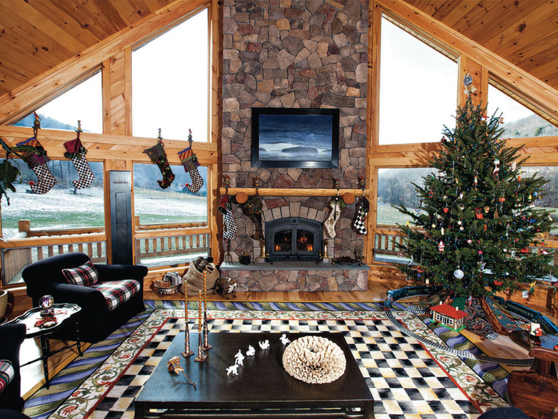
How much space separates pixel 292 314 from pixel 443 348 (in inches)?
66.8

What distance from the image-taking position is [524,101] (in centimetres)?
441

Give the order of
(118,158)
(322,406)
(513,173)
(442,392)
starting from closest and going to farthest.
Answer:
1. (322,406)
2. (442,392)
3. (513,173)
4. (118,158)

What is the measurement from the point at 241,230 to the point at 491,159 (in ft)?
11.5

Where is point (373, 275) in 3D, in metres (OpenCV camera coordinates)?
(1.69, 1.18, 5.41)

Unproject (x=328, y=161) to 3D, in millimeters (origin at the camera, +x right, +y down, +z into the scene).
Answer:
(794, -778, 4865)

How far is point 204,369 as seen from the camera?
7.00ft

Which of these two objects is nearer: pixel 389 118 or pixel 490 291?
pixel 490 291

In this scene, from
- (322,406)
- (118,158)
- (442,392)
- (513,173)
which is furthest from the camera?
(118,158)

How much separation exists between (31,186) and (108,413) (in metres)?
3.36

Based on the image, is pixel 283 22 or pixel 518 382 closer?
pixel 518 382

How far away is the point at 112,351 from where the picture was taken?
118 inches

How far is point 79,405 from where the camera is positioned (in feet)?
7.38

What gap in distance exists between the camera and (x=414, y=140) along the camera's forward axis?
508cm

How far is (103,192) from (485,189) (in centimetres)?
522

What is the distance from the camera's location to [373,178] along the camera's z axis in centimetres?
526

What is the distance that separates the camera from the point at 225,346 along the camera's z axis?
2420mm

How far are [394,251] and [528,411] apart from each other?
3606mm

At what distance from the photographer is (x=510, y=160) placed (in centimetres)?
338

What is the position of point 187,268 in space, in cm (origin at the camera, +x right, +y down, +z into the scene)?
(-155, 100, 520)

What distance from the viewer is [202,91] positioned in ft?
17.2

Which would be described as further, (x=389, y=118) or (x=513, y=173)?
(x=389, y=118)

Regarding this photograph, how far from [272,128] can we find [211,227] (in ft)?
6.55
